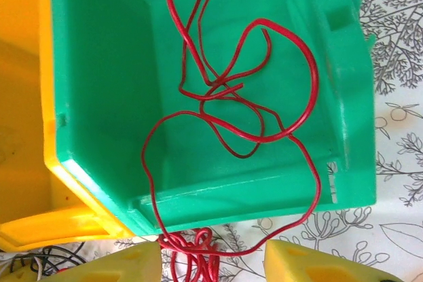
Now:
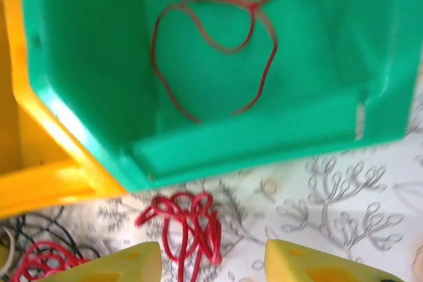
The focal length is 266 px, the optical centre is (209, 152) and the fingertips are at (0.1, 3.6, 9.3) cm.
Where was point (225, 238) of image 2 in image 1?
[227, 270]
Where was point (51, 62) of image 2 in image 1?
[74, 136]
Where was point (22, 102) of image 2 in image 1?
[49, 166]
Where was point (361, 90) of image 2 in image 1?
[329, 163]
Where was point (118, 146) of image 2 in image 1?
[126, 200]
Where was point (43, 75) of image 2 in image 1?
[66, 147]
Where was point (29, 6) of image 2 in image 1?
[59, 95]
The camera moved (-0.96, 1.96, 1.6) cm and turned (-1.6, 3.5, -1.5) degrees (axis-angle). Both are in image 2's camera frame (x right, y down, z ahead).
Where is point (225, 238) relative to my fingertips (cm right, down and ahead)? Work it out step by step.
Match in image 1: (227, 270)
Lens distortion: small
With the camera's turn undone = (227, 270) rotated by (1.6, -3.5, 1.5) degrees = (208, 261)
Disparity in y = 261 - 238 = 23 px
Pixels from centre = 261 - 152 = 109 px
Depth = (focal length * move down - pixels from centre * move ahead) / disparity = (266 * 1.96 - 109 * 1.6) / 23 = (521.36 - 174.4) / 23 = 346.96 / 23 = 15.1 cm
Right of the camera = (x - centre x) * depth / focal length = (225 - 209) * 15.1 / 266 = 0.9 cm
Down from the camera = (y - centre y) * depth / focal length = (238 - 152) * 15.1 / 266 = 4.9 cm
From the fingertips = (right, down, depth) - fingertips = (0.9, 4.9, 15.1) - (0.1, 3.6, 9.3) = (0.8, 1.3, 5.8) cm
Is that point where the fingertips would close? no
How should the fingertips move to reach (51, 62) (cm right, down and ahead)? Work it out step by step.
Match in image 1: (74, 136)
Lens distortion: small
With the camera's turn undone = (74, 136) rotated by (1.6, -3.5, 1.5) degrees = (53, 124)
Disparity in y = 124 - 62 = 62 px
Pixels from centre = 124 - 152 = -28 px
Depth = (focal length * move down - pixels from centre * move ahead) / disparity = (266 * 1.96 - (-28) * 1.6) / 62 = (521.36 - (-44.8)) / 62 = 566.16 / 62 = 9.1 cm
Right of the camera = (x - centre x) * depth / focal length = (51 - 209) * 9.1 / 266 = -5.4 cm
Down from the camera = (y - centre y) * depth / focal length = (62 - 152) * 9.1 / 266 = -3.1 cm
From the fingertips = (right, down, depth) - fingertips = (-5.4, -3.1, 9.1) - (0.1, 3.6, 9.3) = (-5.5, -6.7, -0.2) cm
Is that point where the fingertips would close? no
